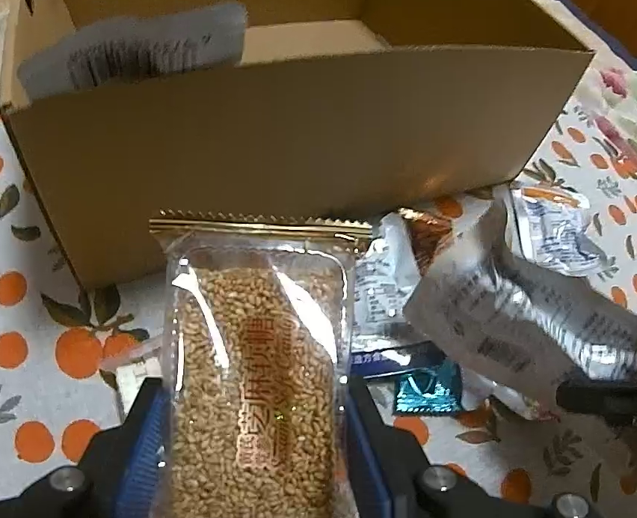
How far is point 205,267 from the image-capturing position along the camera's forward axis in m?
0.120

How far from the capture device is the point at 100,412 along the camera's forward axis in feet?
0.606

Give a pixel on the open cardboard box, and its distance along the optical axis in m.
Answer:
(285, 151), 0.189 m

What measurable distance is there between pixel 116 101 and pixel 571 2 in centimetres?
103.6

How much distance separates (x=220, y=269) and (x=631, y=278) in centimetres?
33.5

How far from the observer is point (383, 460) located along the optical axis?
0.283 ft

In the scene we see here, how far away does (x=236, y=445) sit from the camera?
10.3cm

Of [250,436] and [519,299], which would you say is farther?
[519,299]

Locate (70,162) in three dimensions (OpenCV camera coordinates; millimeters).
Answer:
(-86, -35, 141)

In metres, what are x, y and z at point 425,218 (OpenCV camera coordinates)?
(0.066, -0.025, 0.278)

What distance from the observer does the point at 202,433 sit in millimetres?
103

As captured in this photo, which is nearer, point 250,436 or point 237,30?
point 250,436

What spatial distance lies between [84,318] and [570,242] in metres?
0.308

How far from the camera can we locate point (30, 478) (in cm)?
15.9

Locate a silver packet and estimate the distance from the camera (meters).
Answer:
(143, 50), 0.120 meters

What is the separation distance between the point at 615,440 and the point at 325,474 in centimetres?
15.7

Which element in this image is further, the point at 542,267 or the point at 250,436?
the point at 542,267

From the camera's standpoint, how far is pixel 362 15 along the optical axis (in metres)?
0.415

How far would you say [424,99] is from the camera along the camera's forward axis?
197mm
